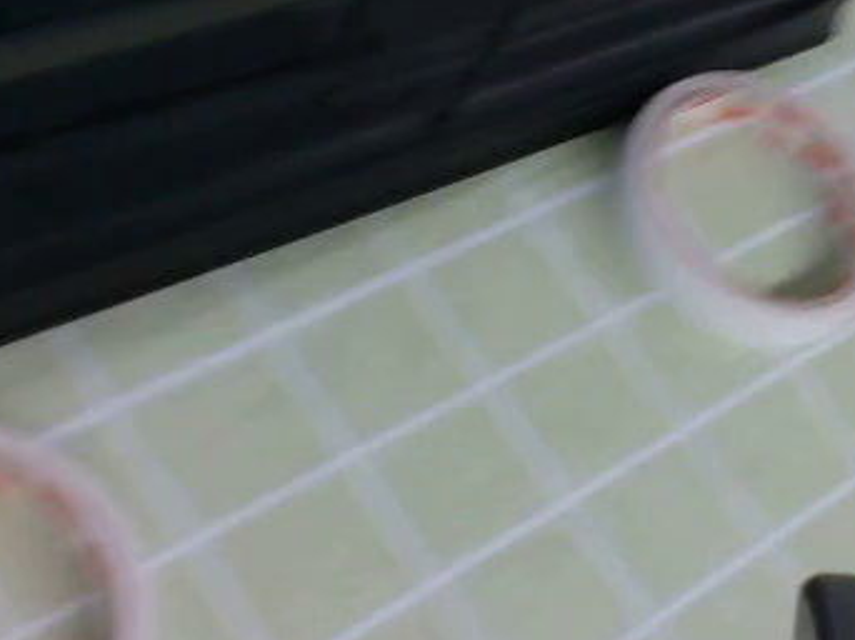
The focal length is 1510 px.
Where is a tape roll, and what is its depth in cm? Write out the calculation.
Position in the image: (773, 323)
Edges: (645, 107), (853, 316)
Size in the image = sqrt((853 - 645)**2 + (316 - 107)**2) = 295 px
Real size ~ 9.3 cm
Distance = focal length * real size / size in the image = 1510 * 9.3 / 295 = 47.6 cm
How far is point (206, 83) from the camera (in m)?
0.415
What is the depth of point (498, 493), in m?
0.415
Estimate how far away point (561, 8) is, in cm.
48.0
